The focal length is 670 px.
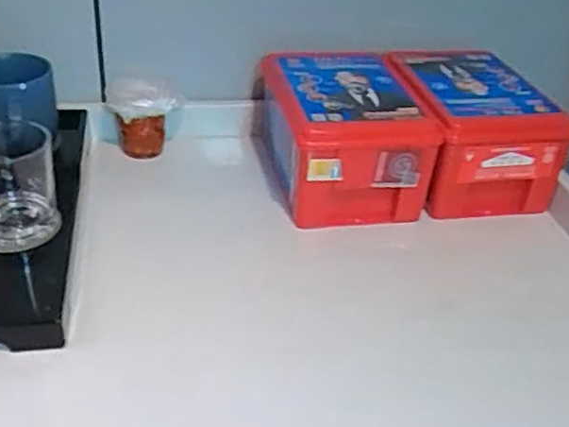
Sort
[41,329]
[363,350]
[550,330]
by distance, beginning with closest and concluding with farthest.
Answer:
[41,329] → [363,350] → [550,330]

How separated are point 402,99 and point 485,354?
0.278 metres

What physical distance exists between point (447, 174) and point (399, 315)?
0.607ft

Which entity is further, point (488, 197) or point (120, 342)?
point (488, 197)

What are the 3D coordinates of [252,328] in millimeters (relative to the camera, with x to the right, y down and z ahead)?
(-26, 92, 533)

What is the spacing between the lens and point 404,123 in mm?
626

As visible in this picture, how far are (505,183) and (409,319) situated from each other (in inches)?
9.22

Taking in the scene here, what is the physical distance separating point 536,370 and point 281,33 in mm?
576

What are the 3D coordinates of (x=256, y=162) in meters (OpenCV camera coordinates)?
(-0.033, -0.060, 0.774)

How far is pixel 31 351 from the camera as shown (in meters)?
0.469

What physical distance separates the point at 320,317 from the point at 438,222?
206 millimetres

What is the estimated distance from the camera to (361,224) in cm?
66.8

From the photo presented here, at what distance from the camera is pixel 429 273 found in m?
0.597

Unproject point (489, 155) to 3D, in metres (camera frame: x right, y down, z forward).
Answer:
(0.203, -0.058, 0.663)

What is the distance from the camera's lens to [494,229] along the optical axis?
0.689m

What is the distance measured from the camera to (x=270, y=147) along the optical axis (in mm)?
772

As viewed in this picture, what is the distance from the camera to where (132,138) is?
2.337 ft

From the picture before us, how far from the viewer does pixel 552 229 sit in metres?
0.710

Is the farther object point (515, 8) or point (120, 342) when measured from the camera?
point (515, 8)

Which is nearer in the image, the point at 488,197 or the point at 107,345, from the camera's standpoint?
the point at 107,345

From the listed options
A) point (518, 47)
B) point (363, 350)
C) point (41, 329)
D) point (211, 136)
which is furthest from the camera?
point (518, 47)

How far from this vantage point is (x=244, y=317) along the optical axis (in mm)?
543

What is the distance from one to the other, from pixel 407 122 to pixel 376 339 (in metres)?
0.218
